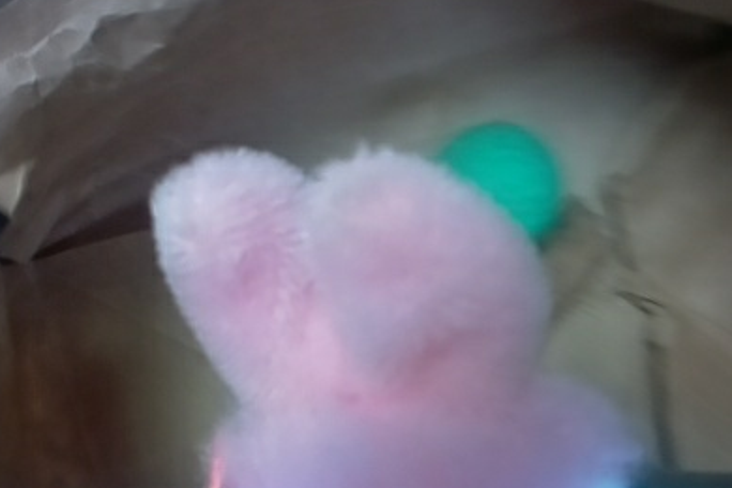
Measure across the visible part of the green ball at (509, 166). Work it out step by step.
True size ≈ 3.5 cm
Endpoints: (466, 130), (561, 209)
Size in pixels = √((561 - 466)² + (209 - 130)²) = 124 px
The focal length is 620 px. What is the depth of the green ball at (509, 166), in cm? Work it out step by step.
Depth = focal length · true size / size in pixels = 620 · 3.5 / 124 = 17.5 cm
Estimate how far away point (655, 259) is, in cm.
19.8
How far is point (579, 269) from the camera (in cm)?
19.1
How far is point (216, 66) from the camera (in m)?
0.17
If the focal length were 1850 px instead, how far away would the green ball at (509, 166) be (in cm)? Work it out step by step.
Depth = focal length · true size / size in pixels = 1850 · 3.5 / 124 = 52.2 cm
